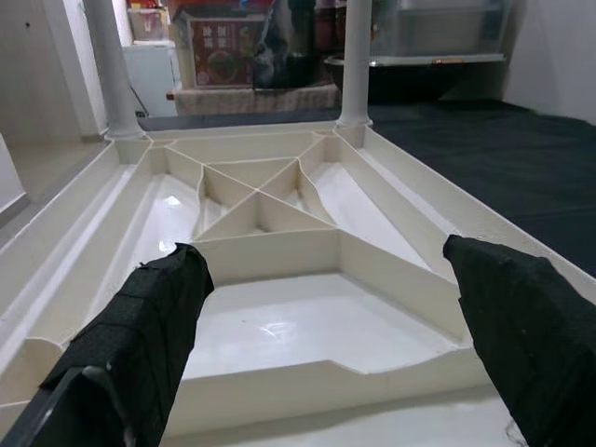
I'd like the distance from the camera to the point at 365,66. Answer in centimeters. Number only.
54.0

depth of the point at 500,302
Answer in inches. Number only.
3.1

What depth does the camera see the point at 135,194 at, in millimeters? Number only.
370

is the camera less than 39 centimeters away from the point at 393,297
yep

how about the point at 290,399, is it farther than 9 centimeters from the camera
yep

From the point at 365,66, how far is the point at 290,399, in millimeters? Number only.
492

